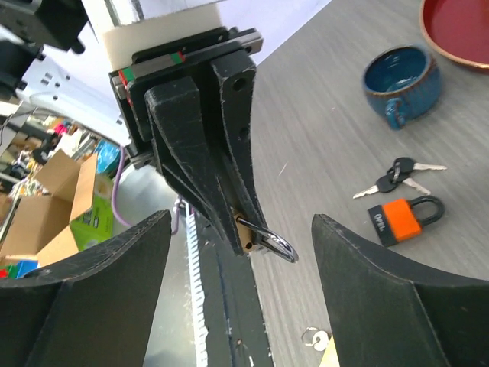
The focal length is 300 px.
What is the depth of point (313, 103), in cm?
51.5
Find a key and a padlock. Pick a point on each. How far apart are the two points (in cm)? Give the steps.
Key: at (384, 185), depth: about 36.3 cm
Padlock: at (396, 223), depth: about 31.9 cm
Difference across the image: about 4.1 cm
Depth difference = 36.3 - 31.9 = 4.4 cm
Straight-line distance = sqrt(difference across the image^2 + depth difference^2) = sqrt(4.1^2 + 4.4^2) = 6.0 cm
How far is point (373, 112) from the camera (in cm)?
42.7
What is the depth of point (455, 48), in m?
0.383
